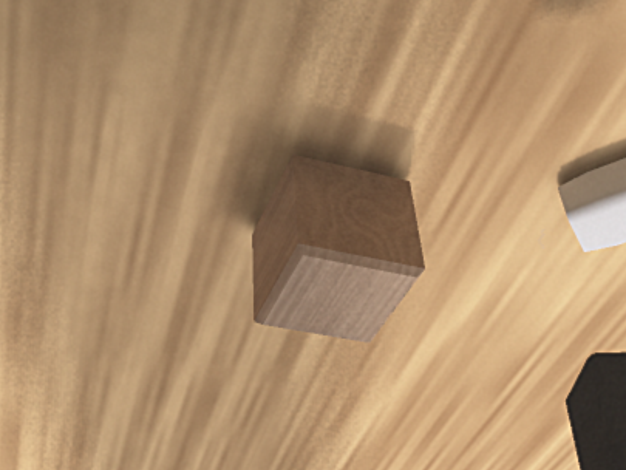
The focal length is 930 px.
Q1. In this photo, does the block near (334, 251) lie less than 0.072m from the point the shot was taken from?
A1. no

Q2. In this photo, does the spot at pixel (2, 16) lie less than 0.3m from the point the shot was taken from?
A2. yes

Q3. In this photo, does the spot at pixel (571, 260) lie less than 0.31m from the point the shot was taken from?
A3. yes

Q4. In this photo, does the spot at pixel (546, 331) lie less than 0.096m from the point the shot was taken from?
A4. no

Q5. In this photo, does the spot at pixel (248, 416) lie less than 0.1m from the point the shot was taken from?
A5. no

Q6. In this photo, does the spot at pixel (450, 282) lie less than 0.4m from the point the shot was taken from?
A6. yes

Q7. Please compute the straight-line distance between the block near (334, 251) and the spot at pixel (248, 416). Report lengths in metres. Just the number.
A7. 0.100

